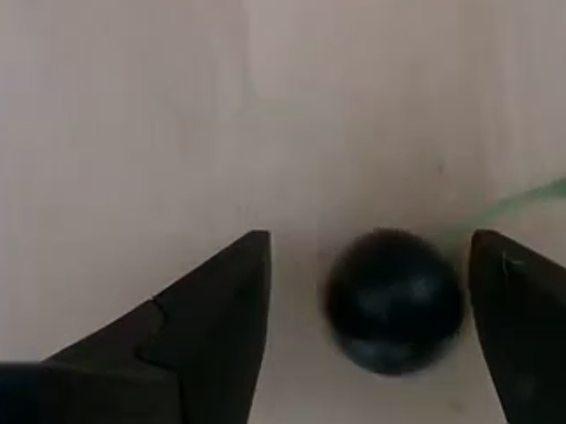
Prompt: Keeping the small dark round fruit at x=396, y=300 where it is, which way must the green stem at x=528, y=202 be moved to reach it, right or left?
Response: left

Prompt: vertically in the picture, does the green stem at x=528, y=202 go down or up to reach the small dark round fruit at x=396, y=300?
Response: down

